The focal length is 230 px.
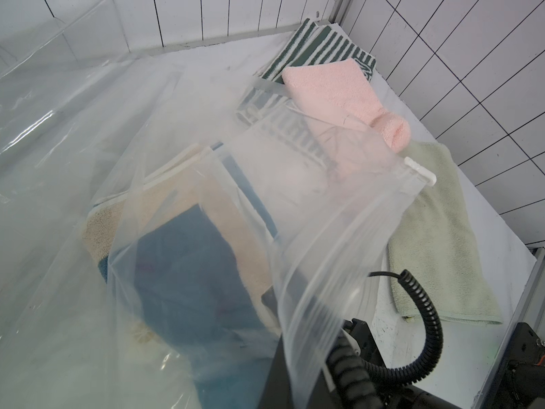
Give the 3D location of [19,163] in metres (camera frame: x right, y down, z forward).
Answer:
(-0.290, -0.044, 0.276)

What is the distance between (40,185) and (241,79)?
0.32 m

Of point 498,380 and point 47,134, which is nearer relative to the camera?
point 47,134

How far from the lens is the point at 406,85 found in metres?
0.54

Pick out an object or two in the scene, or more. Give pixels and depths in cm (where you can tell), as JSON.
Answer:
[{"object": "white slider clip", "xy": [421, 171]}, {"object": "vacuum bag", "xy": [54, 177], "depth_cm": 28.0}, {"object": "towel", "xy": [192, 270]}]

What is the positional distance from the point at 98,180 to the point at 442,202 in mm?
545

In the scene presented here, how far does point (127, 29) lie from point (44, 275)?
338mm

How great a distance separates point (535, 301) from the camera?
407mm

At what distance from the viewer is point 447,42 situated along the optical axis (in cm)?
44.8

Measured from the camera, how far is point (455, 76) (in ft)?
1.51

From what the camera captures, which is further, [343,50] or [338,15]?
[338,15]

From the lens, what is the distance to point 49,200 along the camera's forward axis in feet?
0.89

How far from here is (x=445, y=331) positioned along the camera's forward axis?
340 mm

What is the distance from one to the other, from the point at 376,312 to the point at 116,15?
0.55 meters

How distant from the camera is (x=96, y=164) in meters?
0.30

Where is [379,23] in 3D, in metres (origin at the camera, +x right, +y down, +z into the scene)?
(0.256, -0.403, 0.534)

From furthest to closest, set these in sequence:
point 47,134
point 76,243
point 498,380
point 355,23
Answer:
1. point 355,23
2. point 498,380
3. point 47,134
4. point 76,243

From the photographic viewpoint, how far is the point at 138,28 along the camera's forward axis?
1.209 ft
